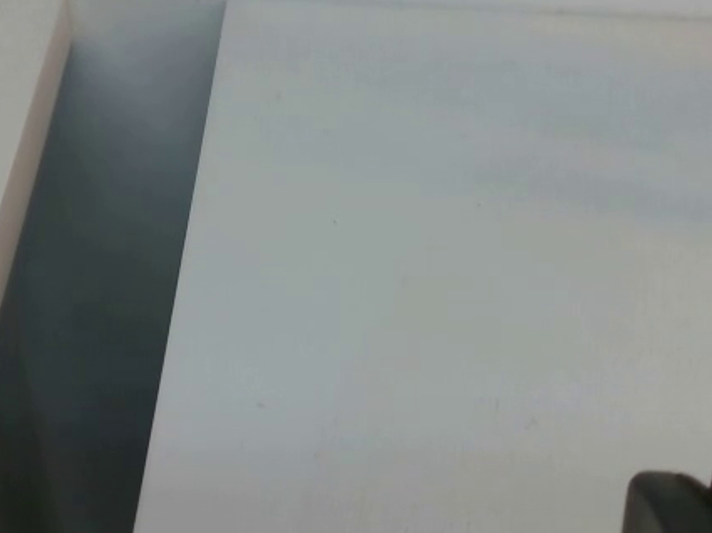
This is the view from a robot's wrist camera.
farther from camera: the spot at pixel [262, 190] than the spot at pixel [446, 74]?
no
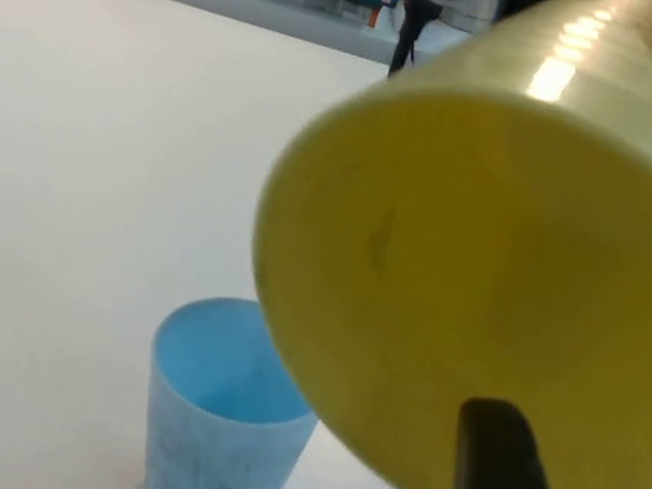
farther from camera: the spot at pixel [374, 196] than the spot at pixel [68, 234]?
no
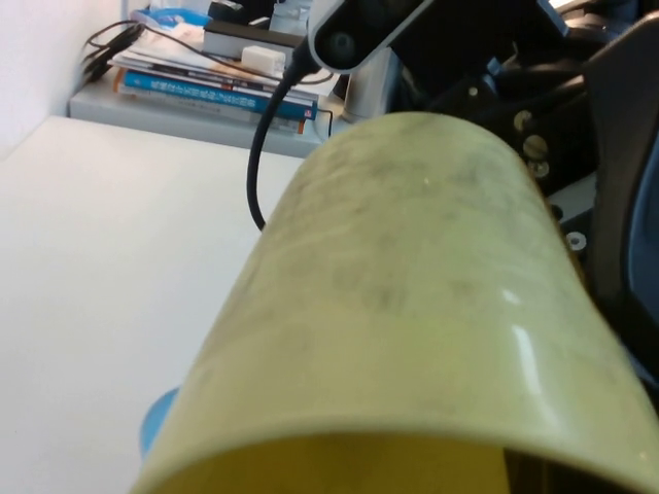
farther from camera: the spot at pixel [235, 40] than the spot at pixel [218, 197]?
yes
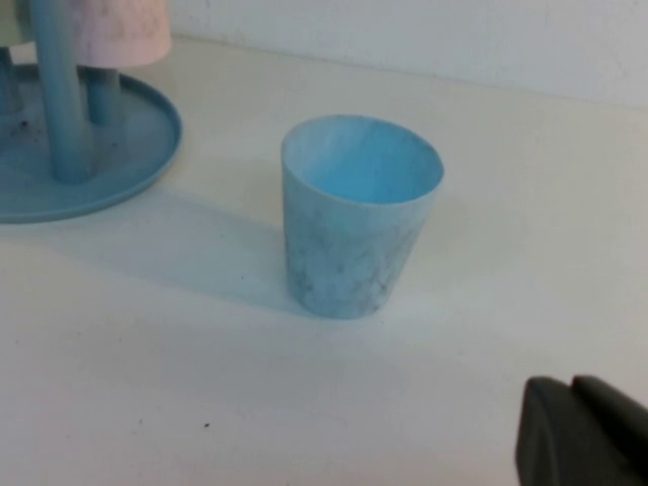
farther from camera: the spot at pixel [151, 169] than the spot at pixel [139, 355]?
yes
